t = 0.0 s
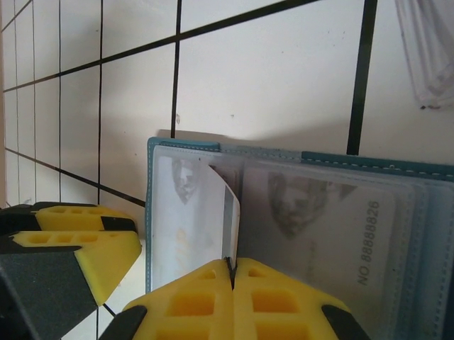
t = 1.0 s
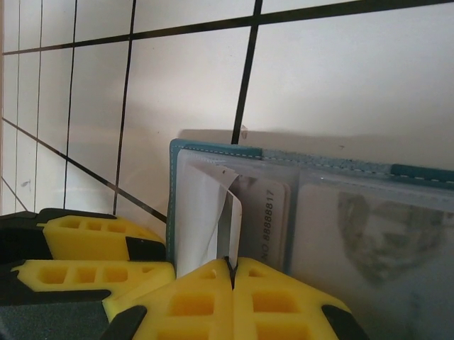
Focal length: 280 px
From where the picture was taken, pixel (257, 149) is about eleven centimetres away.
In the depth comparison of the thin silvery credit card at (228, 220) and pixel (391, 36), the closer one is pixel (391, 36).
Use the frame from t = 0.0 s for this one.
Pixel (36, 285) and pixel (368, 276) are fifteen centimetres apart.
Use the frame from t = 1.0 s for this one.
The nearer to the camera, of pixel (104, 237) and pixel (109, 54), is pixel (104, 237).
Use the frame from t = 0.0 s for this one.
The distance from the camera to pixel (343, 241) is nine centimetres.
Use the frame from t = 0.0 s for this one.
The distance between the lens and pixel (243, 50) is twelve centimetres.
